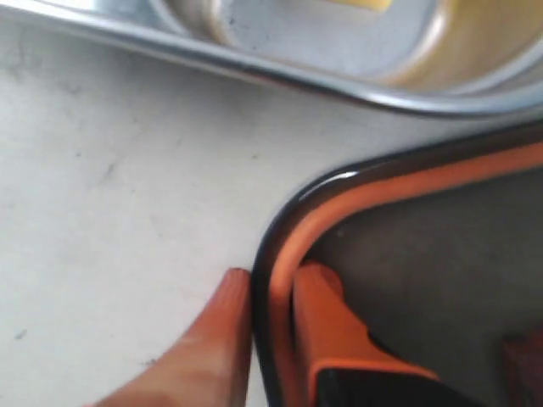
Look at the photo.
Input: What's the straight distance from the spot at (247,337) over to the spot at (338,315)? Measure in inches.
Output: About 1.0 inches.
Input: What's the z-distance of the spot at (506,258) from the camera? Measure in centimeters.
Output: About 12.0 centimeters.
